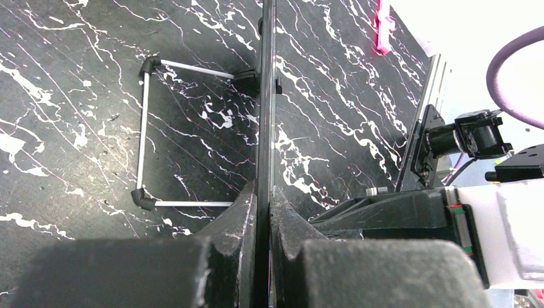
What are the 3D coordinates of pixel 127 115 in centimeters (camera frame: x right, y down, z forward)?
(-14.4, -3.8, 27.3)

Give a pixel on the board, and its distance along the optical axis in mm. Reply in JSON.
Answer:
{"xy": [265, 95], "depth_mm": 128}

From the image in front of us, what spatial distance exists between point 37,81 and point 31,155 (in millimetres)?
65

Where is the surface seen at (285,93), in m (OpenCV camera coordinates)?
(0.019, -0.086, 0.399)

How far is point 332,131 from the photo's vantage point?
1.443 feet

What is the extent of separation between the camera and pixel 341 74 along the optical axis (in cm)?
48.4

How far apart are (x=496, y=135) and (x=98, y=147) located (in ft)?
1.948

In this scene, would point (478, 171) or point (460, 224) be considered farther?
point (478, 171)

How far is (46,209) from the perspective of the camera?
0.222 m

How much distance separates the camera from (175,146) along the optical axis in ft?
0.966

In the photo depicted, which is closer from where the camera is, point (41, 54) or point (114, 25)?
point (41, 54)

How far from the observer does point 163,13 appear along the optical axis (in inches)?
12.50

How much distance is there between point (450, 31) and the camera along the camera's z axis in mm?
677

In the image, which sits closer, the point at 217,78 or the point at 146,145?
the point at 146,145

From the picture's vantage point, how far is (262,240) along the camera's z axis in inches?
4.19

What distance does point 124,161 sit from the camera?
10.35 inches

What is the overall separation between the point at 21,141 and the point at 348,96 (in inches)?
17.17

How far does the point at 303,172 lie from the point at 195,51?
0.681 ft
